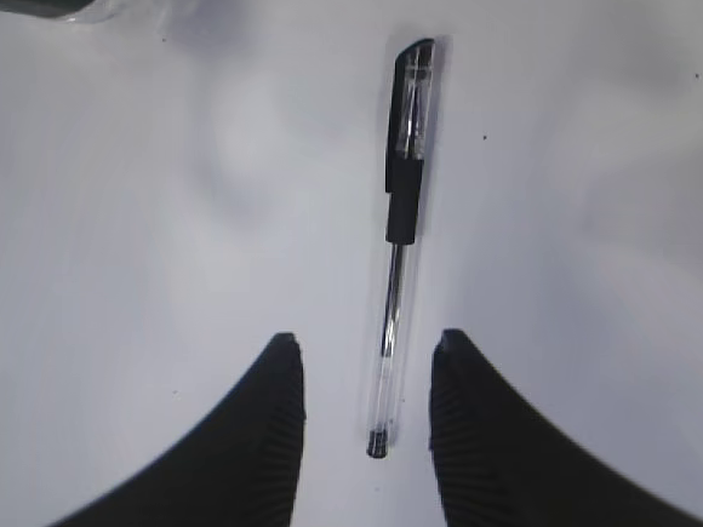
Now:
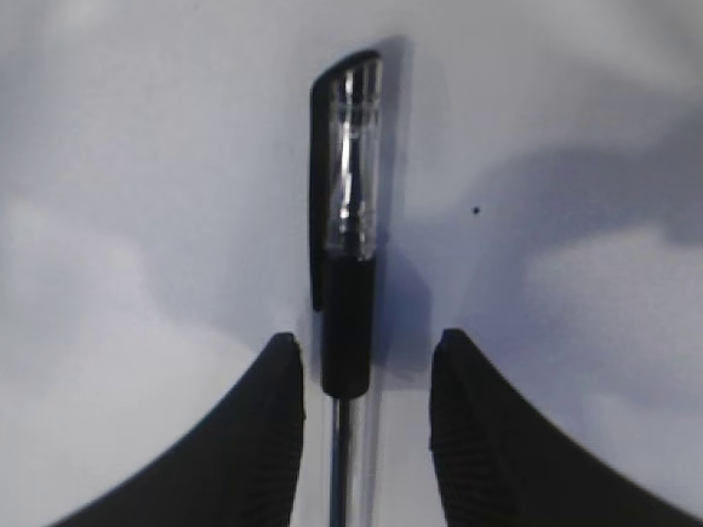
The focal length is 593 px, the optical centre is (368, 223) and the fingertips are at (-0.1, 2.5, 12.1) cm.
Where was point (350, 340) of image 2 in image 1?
[406, 207]
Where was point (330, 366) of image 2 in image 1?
[392, 223]
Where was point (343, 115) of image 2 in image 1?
[412, 73]
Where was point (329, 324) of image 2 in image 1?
[393, 199]
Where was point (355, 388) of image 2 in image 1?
[406, 238]
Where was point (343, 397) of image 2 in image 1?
[399, 243]
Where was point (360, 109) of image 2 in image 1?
[422, 70]
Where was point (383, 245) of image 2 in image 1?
[429, 156]
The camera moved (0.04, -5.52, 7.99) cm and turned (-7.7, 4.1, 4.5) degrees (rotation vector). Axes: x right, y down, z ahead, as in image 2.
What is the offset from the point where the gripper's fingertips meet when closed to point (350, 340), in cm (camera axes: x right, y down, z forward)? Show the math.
Match in image 1: (406, 207)
Lens distortion: small
Without the rotation = (406, 207) rotated by (7.7, -4.1, -4.5) degrees = (359, 125)
Parallax in y = 125 - 340 = -215 px
Pixels from centre = 125 - 223 = -98 px
Depth = (focal length · move down - pixels from centre · move ahead) / parallax = (593 · (-5.52) - (-98) · 7.99) / (-215) = (-3273.36 - (-783.02)) / (-215) = -2490.34 / (-215) = 11.6 cm
Right of the camera = (x - centre x) · depth / focal length = (350 - 368) · 11.6 / 593 = -0.4 cm
Down from the camera = (y - centre y) · depth / focal length = (340 - 223) · 11.6 / 593 = 2.3 cm
Offset = (right, down, depth) - fingertips = (-0.4, 2.3, 11.6) - (-0.1, 2.5, 12.1) = (-0.3, -0.2, -0.5) cm
Between the fingers? yes
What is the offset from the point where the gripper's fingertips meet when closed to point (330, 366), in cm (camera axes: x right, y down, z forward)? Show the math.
Match in image 1: (392, 223)
Lens distortion: small
Without the rotation = (392, 223) rotated by (7.7, -4.1, -4.5) degrees = (346, 143)
Parallax in y = 143 - 366 = -223 px
Pixels from centre = 143 - 223 = -80 px
Depth = (focal length · move down - pixels from centre · move ahead) / parallax = (593 · (-5.52) - (-80) · 7.99) / (-223) = (-3273.36 - (-639.2)) / (-223) = -2634.16 / (-223) = 11.8 cm
Right of the camera = (x - centre x) · depth / focal length = (330 - 368) · 11.8 / 593 = -0.8 cm
Down from the camera = (y - centre y) · depth / focal length = (366 - 223) · 11.8 / 593 = 2.8 cm
Offset = (right, down, depth) - fingertips = (-0.8, 2.8, 11.8) - (-0.1, 2.5, 12.1) = (-0.7, 0.3, -0.3) cm
Between the fingers? yes
